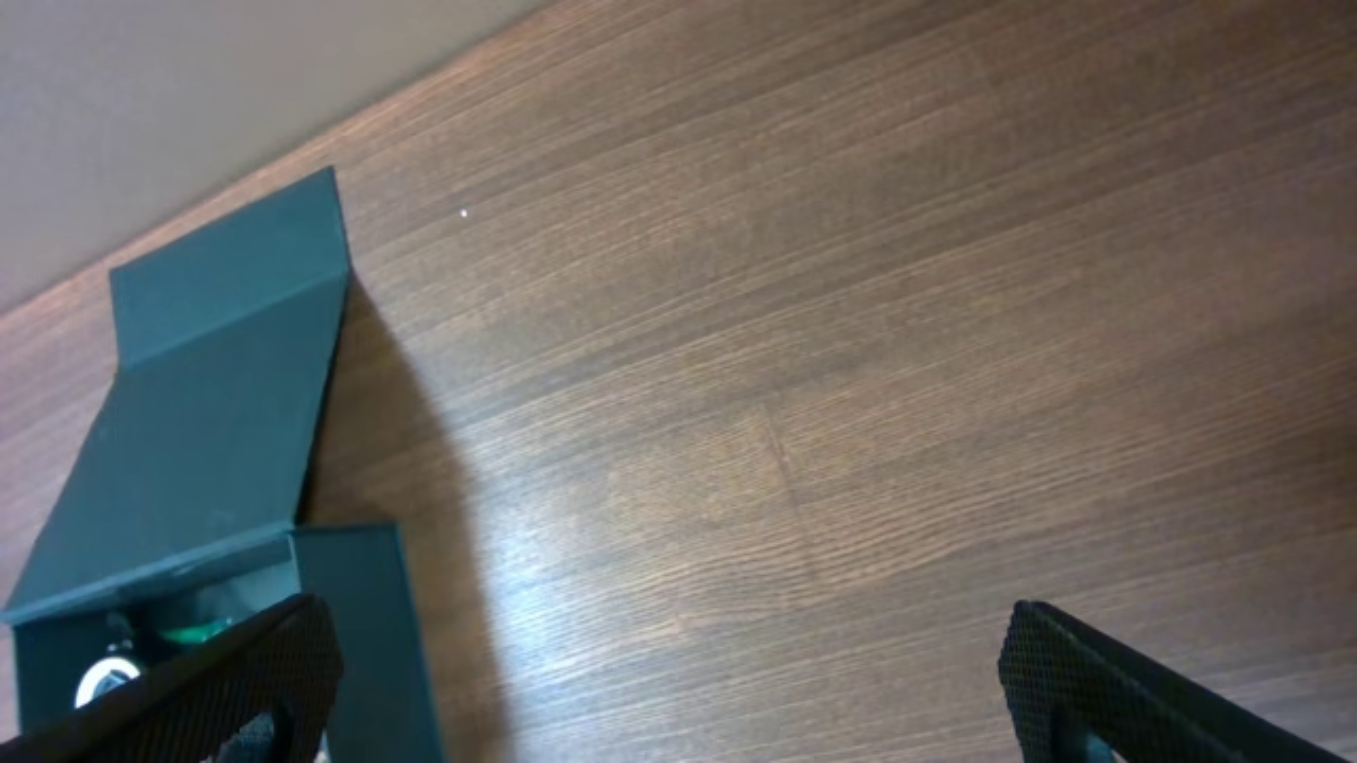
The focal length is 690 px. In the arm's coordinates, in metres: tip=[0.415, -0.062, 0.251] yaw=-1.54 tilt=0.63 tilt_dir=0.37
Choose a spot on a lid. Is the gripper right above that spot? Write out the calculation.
Lid: pixel (181, 490)
Going straight down, the gripper lands at: (797, 530)
Error right in the image ≈ -0.333 m
Error up in the image ≈ 0.016 m
Image right, in the arm's axes = (cos(yaw), sin(yaw)) = (cos(-1.54), sin(-1.54)) = (0.031, -1.000)
Image up, in the arm's axes = (-sin(yaw), cos(yaw)) = (1.000, 0.031)
Move = error right × image right + error up × image up = -0.333 × (0.031, -1.000) + 0.016 × (1.000, 0.031) = (0.006, 0.333) m
Goal = tip + move = (0.415, -0.062) + (0.006, 0.333) = (0.421, 0.271) m
Length of the move = √(0.006² + 0.333²) = 0.333 m
Lined up (within 0.02 m)? 0.333 ≥ 0.02, so no
